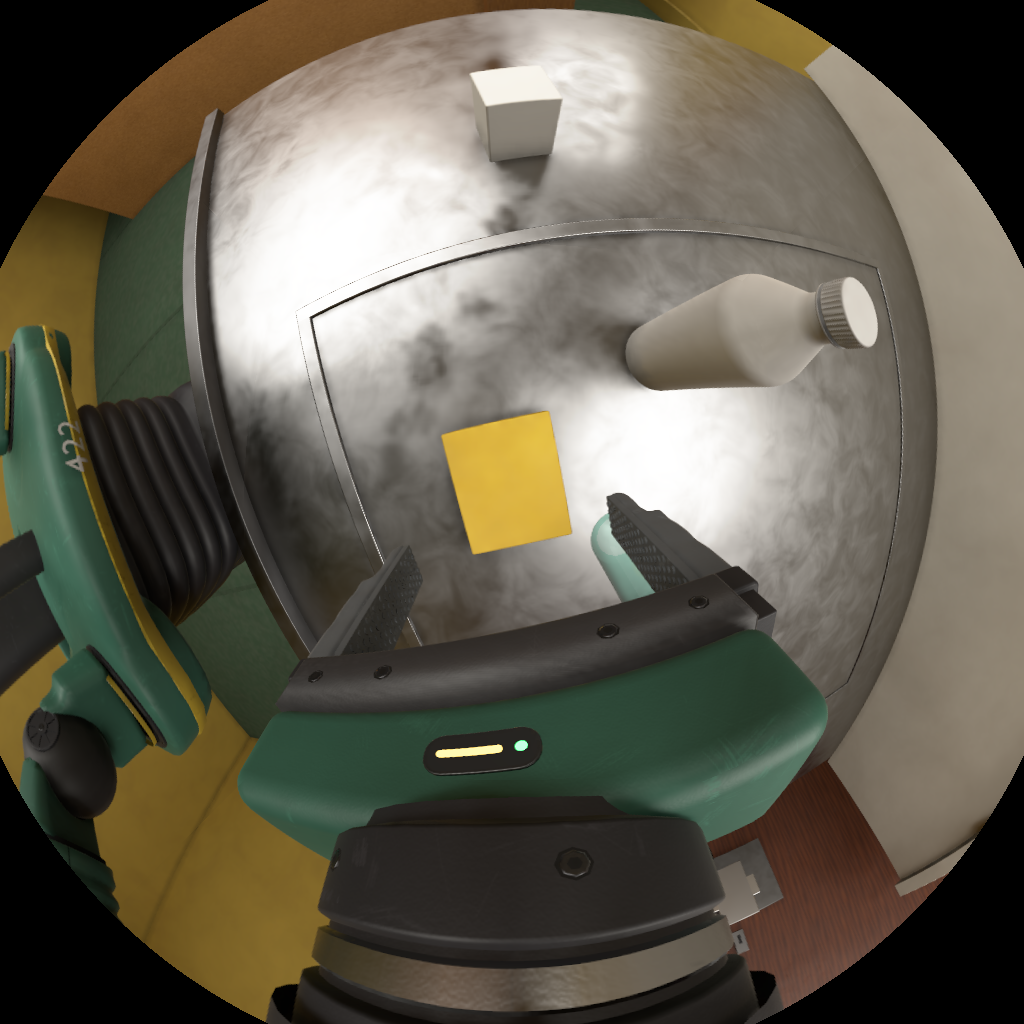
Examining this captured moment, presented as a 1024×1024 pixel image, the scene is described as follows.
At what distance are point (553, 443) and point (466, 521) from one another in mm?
109

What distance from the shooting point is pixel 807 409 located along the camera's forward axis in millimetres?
310

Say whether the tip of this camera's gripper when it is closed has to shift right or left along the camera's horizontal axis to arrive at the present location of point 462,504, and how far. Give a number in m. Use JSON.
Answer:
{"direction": "left", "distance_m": 0.046}

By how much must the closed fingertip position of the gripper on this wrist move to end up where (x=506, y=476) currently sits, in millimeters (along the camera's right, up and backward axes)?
(-4, 48, -125)

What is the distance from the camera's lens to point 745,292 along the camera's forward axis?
122 mm

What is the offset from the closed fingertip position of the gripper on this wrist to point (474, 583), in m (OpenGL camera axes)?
(-0.041, -0.063, -0.185)

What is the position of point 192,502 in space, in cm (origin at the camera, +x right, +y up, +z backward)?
(-42.3, 1.3, -31.3)

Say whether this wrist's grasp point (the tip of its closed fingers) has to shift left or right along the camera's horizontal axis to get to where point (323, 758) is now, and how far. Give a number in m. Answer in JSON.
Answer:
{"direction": "left", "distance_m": 0.033}

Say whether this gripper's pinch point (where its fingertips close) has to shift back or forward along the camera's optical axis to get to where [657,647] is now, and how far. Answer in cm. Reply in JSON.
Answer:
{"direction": "back", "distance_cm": 12.9}

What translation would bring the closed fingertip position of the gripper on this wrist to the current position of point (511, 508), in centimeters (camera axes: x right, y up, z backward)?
(0.0, 1.9, -13.4)

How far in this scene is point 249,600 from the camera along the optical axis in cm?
136.0

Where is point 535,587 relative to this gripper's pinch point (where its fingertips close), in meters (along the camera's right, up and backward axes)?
(0.027, -0.068, -0.187)

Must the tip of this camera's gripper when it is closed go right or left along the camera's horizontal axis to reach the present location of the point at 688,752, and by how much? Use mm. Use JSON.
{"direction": "right", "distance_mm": 24}

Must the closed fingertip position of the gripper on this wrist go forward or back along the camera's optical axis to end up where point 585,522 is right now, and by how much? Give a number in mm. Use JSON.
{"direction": "forward", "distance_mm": 165}

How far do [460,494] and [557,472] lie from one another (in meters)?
0.092

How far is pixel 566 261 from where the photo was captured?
27.0cm

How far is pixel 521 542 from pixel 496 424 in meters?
0.114

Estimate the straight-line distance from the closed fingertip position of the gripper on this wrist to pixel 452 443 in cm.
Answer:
14.8

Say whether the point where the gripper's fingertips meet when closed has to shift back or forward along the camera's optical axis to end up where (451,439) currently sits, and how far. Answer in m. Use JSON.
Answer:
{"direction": "forward", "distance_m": 0.114}

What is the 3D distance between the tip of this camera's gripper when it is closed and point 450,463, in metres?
0.145
